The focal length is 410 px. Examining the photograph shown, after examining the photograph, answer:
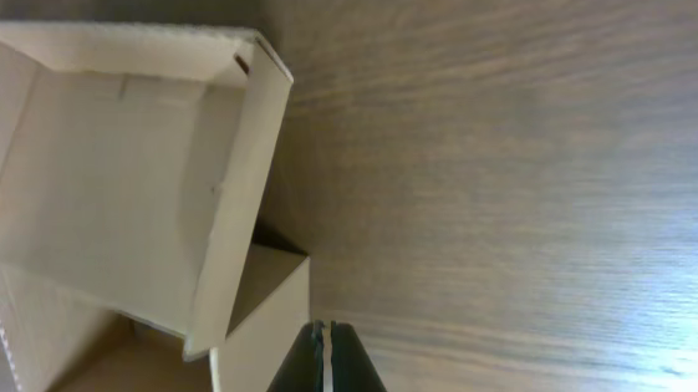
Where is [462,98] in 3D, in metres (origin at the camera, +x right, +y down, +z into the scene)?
(0.057, -0.049, 0.207)

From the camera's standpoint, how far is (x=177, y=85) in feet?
0.737

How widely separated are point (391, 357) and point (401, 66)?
0.190 meters

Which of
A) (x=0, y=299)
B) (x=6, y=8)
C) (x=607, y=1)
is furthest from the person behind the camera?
(x=6, y=8)

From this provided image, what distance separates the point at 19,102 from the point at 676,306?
0.399m

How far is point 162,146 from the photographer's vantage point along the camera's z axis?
221 mm

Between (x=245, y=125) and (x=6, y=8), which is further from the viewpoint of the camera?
(x=6, y=8)

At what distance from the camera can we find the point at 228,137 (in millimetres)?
210

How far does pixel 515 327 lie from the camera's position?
0.779ft

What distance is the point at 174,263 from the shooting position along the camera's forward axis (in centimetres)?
20.3

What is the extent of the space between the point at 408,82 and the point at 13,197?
256 mm

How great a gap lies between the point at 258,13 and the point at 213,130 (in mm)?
76

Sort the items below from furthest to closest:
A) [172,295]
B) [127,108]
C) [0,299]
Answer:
[0,299] → [127,108] → [172,295]

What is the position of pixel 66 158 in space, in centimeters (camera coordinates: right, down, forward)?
(-17.5, -2.3, 24.0)

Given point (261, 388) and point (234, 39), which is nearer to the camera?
point (234, 39)

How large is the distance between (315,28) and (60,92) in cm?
17.5

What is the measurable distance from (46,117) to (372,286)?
240mm

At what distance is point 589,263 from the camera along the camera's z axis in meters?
0.211

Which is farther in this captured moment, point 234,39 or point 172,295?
point 172,295

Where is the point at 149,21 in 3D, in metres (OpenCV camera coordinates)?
(-0.133, -0.116, 0.261)

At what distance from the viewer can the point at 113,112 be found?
237 mm

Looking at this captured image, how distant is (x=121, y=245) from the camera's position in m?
0.214

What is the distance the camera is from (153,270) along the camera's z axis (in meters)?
0.205
